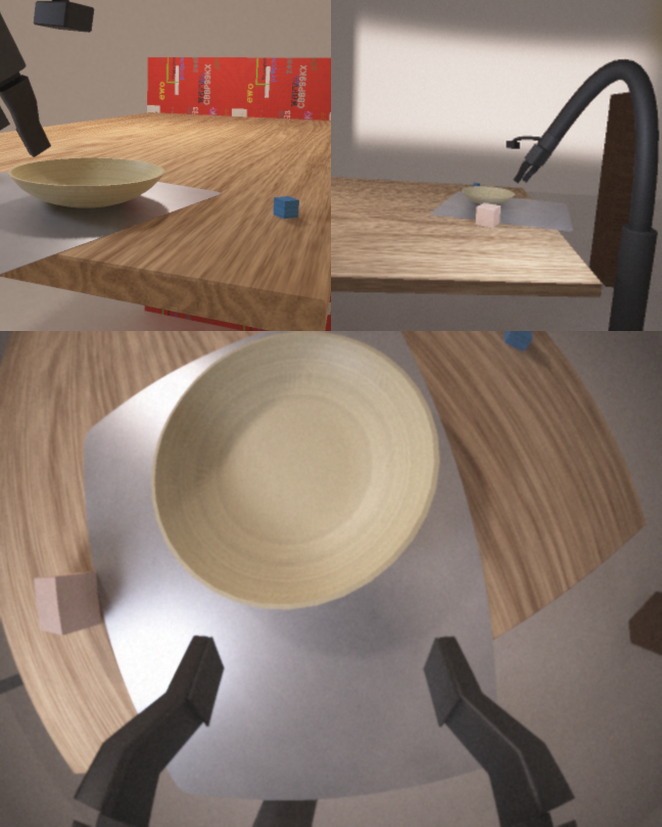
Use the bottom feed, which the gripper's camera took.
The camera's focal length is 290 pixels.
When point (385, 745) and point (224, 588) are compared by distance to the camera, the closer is point (224, 588).
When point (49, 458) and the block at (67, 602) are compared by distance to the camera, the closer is the block at (67, 602).
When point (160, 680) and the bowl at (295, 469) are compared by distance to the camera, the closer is the bowl at (295, 469).
